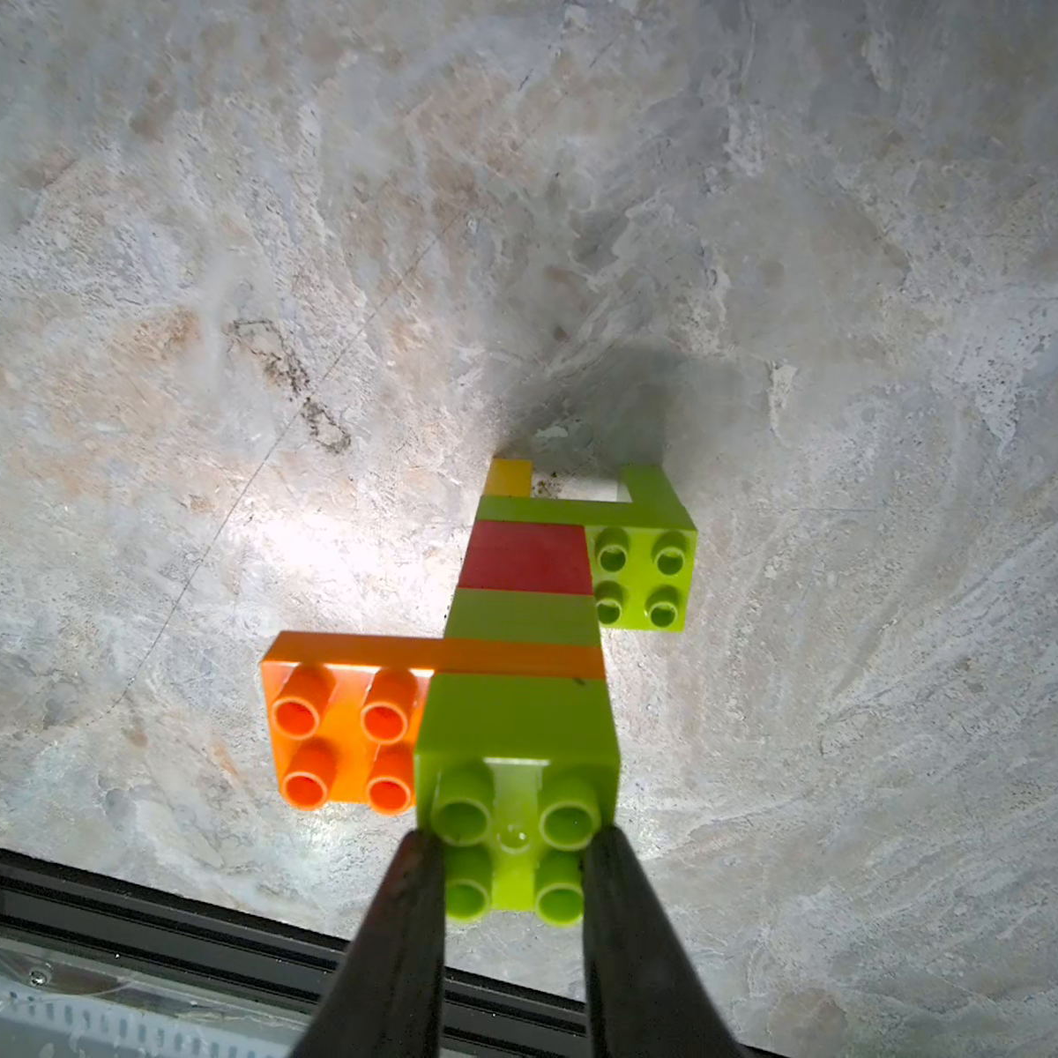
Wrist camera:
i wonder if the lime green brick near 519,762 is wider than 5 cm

nope

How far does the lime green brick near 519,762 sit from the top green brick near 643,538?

9.8 cm

